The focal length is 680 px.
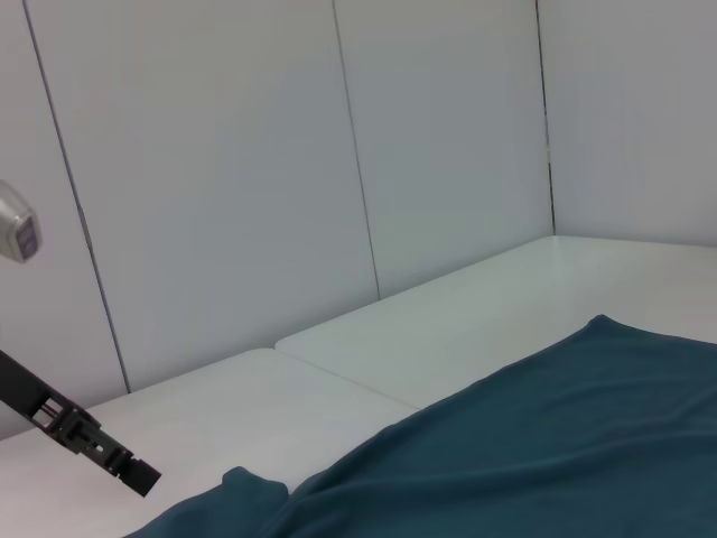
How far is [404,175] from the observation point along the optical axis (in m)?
1.03

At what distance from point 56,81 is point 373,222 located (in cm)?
45.6

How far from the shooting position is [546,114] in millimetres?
1162

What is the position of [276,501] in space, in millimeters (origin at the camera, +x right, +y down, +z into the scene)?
(-68, 177, 526)

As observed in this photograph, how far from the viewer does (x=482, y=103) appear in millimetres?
1090

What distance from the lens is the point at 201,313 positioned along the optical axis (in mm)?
875

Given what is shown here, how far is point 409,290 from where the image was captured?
3.410 ft

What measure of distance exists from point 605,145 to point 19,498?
927mm

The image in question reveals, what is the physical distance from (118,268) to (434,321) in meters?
0.40

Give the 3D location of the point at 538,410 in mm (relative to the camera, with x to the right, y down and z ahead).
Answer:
(153, 123, 603)

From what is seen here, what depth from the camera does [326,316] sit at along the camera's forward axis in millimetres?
984

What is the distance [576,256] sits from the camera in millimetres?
1066

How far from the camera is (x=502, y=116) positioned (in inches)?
43.89

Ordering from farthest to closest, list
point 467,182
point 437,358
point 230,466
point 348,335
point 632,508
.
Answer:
point 467,182
point 348,335
point 437,358
point 230,466
point 632,508

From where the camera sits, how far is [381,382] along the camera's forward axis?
72.6 cm

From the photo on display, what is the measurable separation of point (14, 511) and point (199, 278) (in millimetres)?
353

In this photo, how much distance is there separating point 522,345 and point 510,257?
1.267ft

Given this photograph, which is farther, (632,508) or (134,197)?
(134,197)

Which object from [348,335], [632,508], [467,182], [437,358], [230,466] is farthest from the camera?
[467,182]

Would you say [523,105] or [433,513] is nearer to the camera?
[433,513]

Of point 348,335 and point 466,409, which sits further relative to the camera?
point 348,335

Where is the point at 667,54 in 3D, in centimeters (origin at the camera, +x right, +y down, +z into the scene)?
(42.4, -30.6, 96.2)

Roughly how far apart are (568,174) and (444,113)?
258 mm
